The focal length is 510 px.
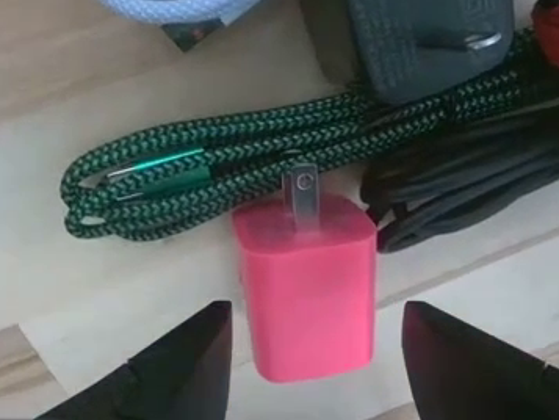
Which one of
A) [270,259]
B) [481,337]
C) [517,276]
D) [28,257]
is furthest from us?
[517,276]

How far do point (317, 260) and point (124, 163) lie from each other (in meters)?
0.05

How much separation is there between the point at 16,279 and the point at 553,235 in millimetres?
166

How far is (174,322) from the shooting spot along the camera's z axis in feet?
0.51

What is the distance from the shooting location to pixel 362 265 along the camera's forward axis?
4.72 inches

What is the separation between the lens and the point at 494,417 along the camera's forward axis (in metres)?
0.07

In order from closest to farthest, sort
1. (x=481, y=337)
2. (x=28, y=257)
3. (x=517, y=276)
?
(x=481, y=337) → (x=28, y=257) → (x=517, y=276)

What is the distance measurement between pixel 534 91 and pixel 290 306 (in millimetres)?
82

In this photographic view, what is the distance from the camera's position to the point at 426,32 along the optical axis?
3.75 inches

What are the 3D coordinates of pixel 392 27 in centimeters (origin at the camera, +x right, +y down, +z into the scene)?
(2.1, -3.3, 9.5)

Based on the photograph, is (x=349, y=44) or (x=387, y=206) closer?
(x=349, y=44)

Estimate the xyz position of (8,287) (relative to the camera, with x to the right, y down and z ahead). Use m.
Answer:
(-0.077, 0.022, 0.141)

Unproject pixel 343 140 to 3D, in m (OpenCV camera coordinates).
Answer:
(0.016, -0.017, 0.128)

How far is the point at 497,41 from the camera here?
0.10 m

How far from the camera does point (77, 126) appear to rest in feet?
0.42

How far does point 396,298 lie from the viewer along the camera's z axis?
0.17 m

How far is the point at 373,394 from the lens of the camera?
0.582 feet

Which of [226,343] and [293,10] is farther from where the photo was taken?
[293,10]

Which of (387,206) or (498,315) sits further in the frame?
(498,315)

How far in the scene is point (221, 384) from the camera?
0.09 m

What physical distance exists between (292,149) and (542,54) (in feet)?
0.22

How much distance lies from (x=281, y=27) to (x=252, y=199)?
4.4cm
